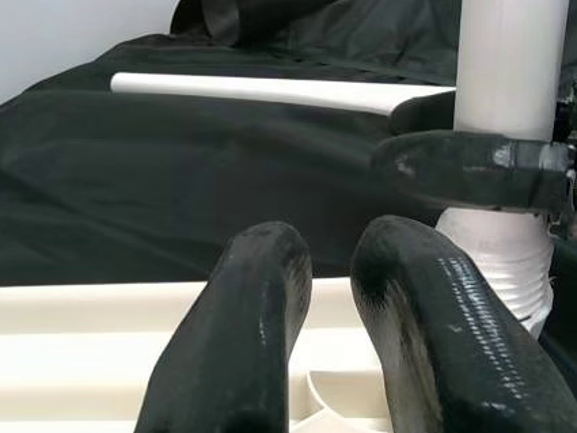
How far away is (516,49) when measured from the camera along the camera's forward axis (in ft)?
0.65

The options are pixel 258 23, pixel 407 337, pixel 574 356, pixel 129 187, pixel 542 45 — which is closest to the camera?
pixel 407 337

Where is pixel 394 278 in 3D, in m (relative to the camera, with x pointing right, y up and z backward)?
(0.014, -0.009, -0.076)

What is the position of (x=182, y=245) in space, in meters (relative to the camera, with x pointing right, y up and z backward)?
(-0.072, -0.020, -0.375)

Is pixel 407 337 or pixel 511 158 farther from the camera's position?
pixel 511 158

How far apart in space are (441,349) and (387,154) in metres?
0.17

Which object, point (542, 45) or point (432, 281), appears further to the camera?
point (542, 45)

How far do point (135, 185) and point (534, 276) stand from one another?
0.996 ft

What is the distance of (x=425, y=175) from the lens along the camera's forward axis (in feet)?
0.70

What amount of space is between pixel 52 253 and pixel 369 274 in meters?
0.34

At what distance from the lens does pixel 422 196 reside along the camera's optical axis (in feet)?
0.71

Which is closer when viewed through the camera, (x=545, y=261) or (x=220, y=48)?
(x=545, y=261)

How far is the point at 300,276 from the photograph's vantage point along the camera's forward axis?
0.09 m

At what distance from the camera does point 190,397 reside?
0.06m

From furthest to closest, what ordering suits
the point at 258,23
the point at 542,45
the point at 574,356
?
the point at 258,23 → the point at 574,356 → the point at 542,45

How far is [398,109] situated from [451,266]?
21.3 centimetres

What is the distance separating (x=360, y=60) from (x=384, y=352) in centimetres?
64.4

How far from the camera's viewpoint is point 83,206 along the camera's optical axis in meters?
0.42

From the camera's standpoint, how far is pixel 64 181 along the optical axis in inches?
17.58

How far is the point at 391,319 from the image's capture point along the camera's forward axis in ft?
0.25

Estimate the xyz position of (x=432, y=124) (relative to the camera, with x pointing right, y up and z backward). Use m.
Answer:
(0.067, 0.043, -0.258)

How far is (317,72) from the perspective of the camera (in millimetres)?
657

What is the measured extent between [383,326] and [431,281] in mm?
14
